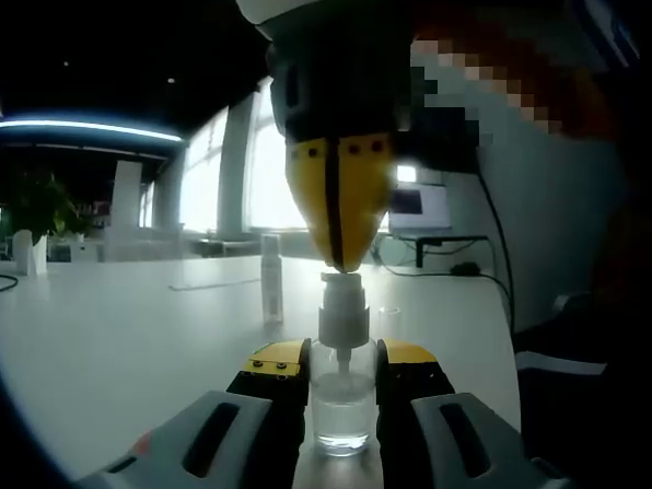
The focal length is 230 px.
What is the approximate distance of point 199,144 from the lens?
11.019 ft

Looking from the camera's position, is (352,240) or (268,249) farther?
(268,249)

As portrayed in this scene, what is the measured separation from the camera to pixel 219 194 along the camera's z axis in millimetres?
2830

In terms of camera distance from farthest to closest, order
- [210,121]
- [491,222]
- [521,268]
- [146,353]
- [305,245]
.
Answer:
[210,121], [305,245], [491,222], [521,268], [146,353]

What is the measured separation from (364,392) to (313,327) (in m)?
0.239

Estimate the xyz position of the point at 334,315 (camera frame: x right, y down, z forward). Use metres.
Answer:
(0.003, 0.029, 0.090)

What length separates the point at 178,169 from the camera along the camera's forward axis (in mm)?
3812

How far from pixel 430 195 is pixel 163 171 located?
223.31 inches

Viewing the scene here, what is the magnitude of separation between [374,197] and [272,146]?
2.451 meters

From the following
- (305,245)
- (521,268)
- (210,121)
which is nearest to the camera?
(521,268)

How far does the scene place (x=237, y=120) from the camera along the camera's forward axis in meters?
2.602

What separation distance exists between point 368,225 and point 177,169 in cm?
507.9

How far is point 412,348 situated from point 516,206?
1.023 m

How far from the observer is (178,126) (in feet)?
10.604

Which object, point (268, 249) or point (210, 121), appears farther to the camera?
point (210, 121)

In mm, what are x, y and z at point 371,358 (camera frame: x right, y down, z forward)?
(20, 50, 91)

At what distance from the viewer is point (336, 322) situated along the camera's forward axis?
0.090 meters

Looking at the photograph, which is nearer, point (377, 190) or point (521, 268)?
point (377, 190)

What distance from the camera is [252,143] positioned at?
7.977 feet

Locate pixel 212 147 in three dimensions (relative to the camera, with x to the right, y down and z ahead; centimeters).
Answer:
(-175.0, -150.7, 303.4)

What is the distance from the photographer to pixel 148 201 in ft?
14.829

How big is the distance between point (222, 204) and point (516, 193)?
9.864 feet

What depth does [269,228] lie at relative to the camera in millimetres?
2404
